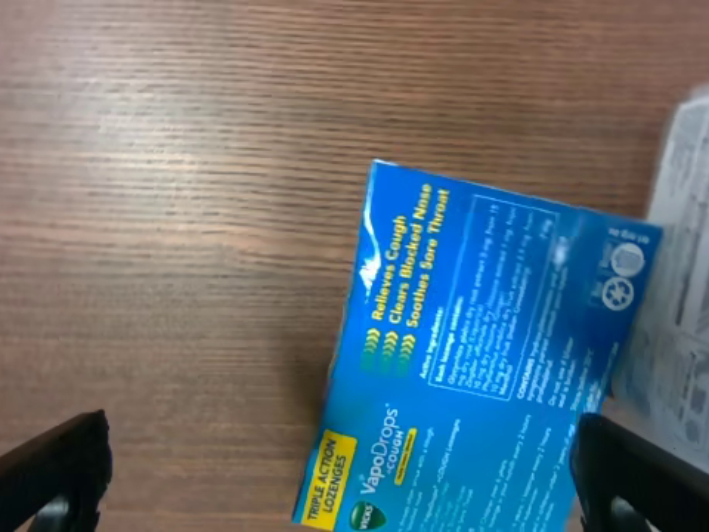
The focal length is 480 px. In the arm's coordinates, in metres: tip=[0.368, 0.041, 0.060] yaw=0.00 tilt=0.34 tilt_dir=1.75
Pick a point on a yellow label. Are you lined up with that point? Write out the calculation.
Yellow label: at (337, 445)
Where the gripper would land: (349, 371)
Error right in the image ≈ -0.003 m
Error up in the image ≈ -0.023 m
Image right, in the arm's axes = (cos(yaw), sin(yaw)) = (cos(0.00), sin(0.00)) = (1.000, 0.000)
Image up, in the arm's axes = (-sin(yaw), cos(yaw)) = (0.000, 1.000)
Move = error right × image right + error up × image up = -0.003 × (1.000, 0.000) + (-0.023) × (0.000, 1.000) = (-0.003, -0.023) m
Target = tip + move = (0.368, 0.041) + (-0.003, -0.023) = (0.365, 0.018) m
Distance to move = √((-0.003)² + (-0.023)²) = 0.023 m
Lined up (within 0.02 m)? 0.023 ≥ 0.02, so no
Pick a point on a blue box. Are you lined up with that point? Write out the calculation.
Blue box: at (501, 274)
Where the gripper would land: (349, 371)
Error right in the image ≈ 0.040 m
Error up in the image ≈ 0.028 m
Image right, in the arm's axes = (cos(yaw), sin(yaw)) = (cos(0.00), sin(0.00)) = (1.000, 0.000)
Image up, in the arm's axes = (-sin(yaw), cos(yaw)) = (0.000, 1.000)
Move = error right × image right + error up × image up = 0.040 × (1.000, 0.000) + 0.028 × (0.000, 1.000) = (0.040, 0.028) m
Target = tip + move = (0.368, 0.041) + (0.040, 0.028) = (0.408, 0.069) m
Distance to move = √(0.040² + 0.028²) = 0.049 m
Lined up (within 0.02 m)? 0.049 ≥ 0.02, so no
